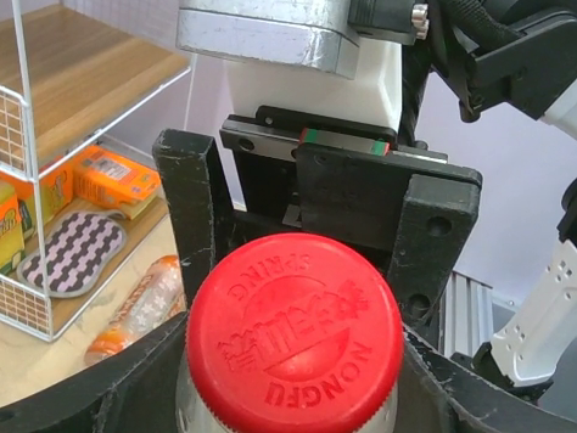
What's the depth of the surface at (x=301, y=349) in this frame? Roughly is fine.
About 3 inches.
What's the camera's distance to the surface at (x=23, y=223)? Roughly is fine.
About 24 inches.
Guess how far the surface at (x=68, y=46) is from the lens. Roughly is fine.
About 23 inches.
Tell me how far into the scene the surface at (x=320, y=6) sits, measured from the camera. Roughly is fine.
About 4 inches.
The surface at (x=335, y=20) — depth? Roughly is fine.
About 4 inches.
